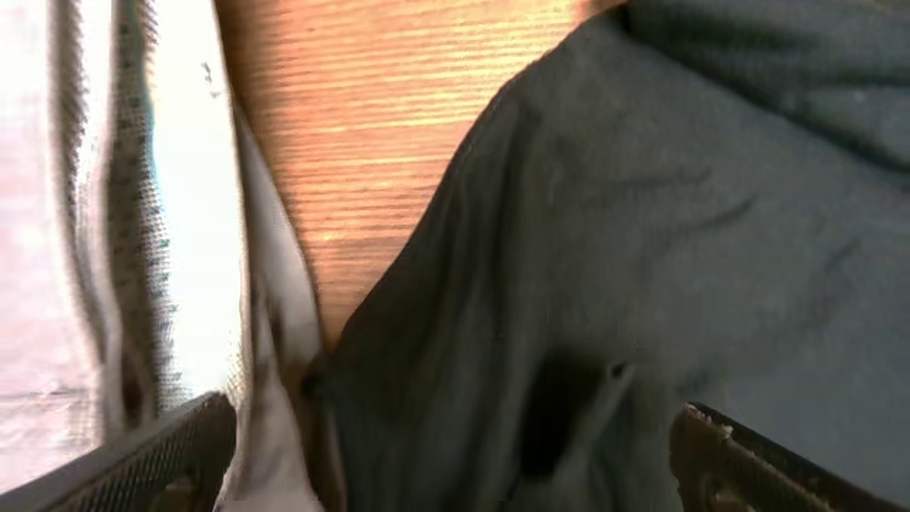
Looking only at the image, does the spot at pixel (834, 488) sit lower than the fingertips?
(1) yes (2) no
1
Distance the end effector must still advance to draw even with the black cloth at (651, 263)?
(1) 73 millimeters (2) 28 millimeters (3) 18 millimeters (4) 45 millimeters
1
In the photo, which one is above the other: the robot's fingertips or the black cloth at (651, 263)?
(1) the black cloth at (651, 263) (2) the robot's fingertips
1
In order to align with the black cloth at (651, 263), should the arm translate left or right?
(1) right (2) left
1
